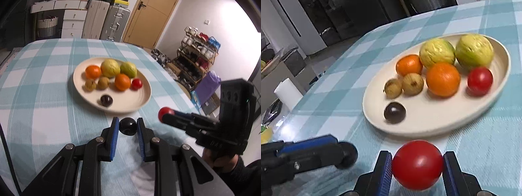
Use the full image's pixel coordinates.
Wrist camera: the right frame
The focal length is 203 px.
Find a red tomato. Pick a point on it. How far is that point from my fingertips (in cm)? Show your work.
Where the fingertips would meet: at (417, 164), depth ≈ 12.9 cm
Red tomato: at (418, 169), depth ≈ 11.1 cm
Forward = object depth − fingertip depth = 11.1 − 12.9 = -1.8 cm
Right of the fingertips ≈ 0.0 cm
Down from the fingertips ≈ -0.3 cm
Total distance = √(forward² + right² + down²) = √((-1.8)² + 0.0² + (-0.3)²) = 1.8 cm
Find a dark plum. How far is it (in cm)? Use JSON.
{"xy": [395, 112], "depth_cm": 23.3}
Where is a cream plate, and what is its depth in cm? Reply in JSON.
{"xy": [473, 112], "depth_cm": 17.7}
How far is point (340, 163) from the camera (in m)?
0.16
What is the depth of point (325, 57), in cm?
267.1
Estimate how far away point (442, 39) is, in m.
0.26
